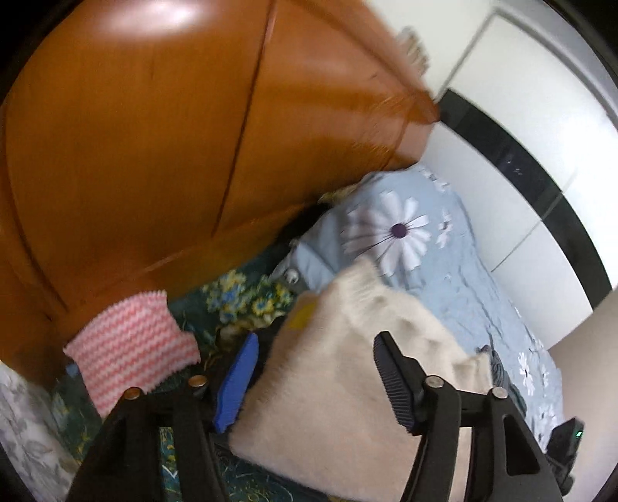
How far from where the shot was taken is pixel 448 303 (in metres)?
0.719

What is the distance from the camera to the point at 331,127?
1.270 feet

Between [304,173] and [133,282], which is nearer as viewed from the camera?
[133,282]

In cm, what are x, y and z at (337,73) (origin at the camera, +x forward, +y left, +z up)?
(28.5, -4.1, 31.9)

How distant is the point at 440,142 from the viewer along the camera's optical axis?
1244 mm

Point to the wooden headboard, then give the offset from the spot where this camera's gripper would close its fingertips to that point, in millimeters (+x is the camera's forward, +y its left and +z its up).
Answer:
[155, 135], offset (35, 153, 165)

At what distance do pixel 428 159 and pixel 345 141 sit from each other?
124.0 centimetres

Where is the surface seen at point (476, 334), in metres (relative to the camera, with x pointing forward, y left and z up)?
(0.688, -0.600, -0.237)

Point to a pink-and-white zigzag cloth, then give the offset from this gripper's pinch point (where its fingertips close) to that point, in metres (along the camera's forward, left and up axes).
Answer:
(131,348), offset (0.128, 0.264, -0.081)

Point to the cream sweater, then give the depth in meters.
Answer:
(348, 371), 0.175 meters

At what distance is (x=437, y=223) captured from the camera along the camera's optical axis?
632 millimetres

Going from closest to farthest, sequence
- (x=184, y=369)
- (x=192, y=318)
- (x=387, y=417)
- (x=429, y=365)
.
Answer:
1. (x=387, y=417)
2. (x=429, y=365)
3. (x=184, y=369)
4. (x=192, y=318)

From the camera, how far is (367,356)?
193 mm

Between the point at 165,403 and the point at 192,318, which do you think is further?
the point at 192,318

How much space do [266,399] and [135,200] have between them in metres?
0.233

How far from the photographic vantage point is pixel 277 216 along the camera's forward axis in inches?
19.16

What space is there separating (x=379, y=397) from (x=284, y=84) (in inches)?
14.47

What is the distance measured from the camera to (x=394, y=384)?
0.080 m

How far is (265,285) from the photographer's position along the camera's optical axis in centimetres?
50.8

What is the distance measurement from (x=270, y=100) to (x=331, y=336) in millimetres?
287
